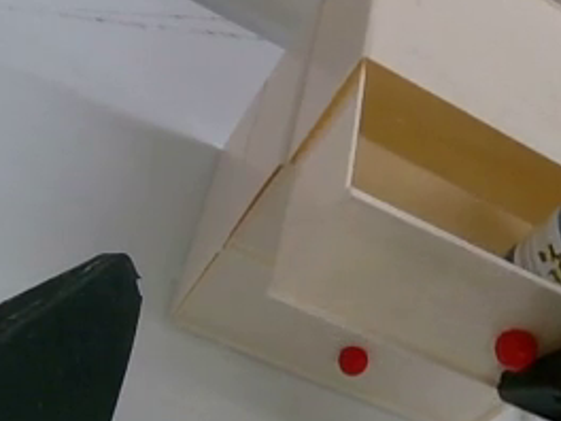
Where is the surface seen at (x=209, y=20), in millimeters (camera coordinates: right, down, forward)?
(-61, -167, 739)

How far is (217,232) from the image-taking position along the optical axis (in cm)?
50.2

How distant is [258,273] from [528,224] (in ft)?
0.514

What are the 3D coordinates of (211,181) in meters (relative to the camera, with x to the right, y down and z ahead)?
(-0.049, -0.021, 0.624)

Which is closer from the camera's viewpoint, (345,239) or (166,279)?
(345,239)

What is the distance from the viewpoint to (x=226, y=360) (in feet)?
1.766

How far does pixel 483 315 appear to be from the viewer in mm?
348

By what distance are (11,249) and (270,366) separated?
17.3 cm

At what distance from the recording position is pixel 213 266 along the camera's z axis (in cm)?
49.0

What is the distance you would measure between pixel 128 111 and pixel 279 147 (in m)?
0.214

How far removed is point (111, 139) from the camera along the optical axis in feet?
1.983

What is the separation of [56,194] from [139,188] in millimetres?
57

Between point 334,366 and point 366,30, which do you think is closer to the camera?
point 366,30

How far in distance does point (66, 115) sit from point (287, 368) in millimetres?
232

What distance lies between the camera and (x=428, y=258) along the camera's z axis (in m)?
0.325

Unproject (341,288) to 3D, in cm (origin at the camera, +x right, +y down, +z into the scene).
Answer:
(2.5, 3.2, 34.5)

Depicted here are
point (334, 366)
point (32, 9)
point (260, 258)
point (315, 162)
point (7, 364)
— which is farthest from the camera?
point (32, 9)

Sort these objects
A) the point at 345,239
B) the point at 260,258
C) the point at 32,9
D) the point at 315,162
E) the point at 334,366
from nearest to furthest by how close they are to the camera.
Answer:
the point at 345,239 < the point at 315,162 < the point at 260,258 < the point at 334,366 < the point at 32,9

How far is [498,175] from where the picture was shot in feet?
1.342

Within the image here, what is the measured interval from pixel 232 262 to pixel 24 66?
0.234 metres

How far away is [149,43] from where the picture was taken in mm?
685

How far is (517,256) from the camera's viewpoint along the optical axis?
408mm

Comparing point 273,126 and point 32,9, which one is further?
point 32,9
